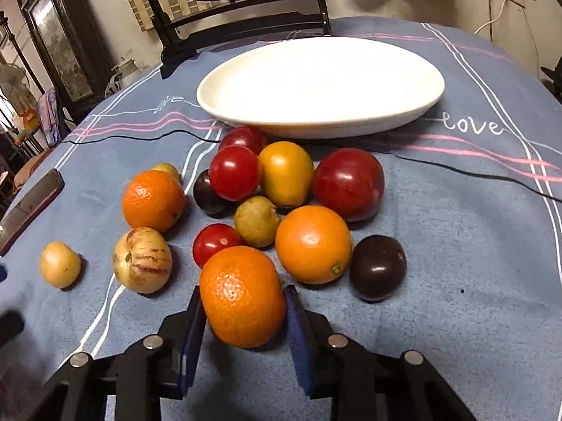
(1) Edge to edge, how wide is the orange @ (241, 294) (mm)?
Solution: 31 millimetres
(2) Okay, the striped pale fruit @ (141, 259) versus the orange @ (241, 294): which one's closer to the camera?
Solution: the orange
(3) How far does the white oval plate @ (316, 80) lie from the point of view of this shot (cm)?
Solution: 25.0 centimetres
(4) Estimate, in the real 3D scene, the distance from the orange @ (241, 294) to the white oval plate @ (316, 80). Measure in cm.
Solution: 26.2 centimetres
